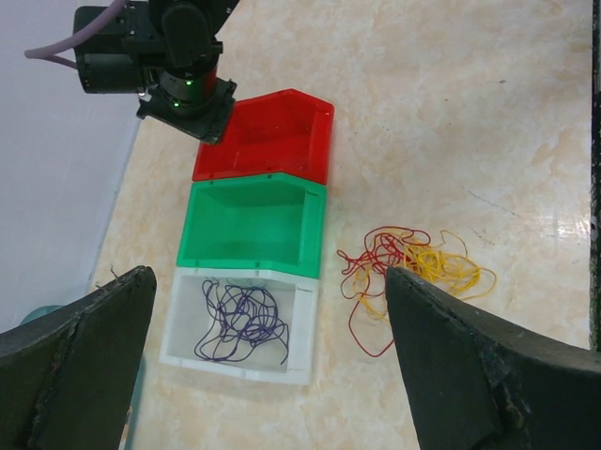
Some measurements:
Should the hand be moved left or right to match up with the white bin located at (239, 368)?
left
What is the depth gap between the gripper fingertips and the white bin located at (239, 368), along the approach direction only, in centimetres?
8.5 cm
